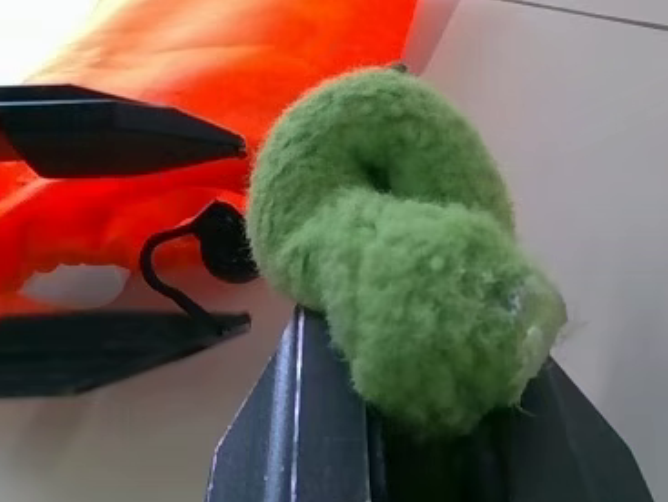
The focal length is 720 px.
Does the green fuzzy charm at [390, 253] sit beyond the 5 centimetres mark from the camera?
Yes.
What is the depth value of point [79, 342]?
15.0 centimetres.
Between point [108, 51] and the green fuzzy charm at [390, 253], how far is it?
21.5 centimetres.
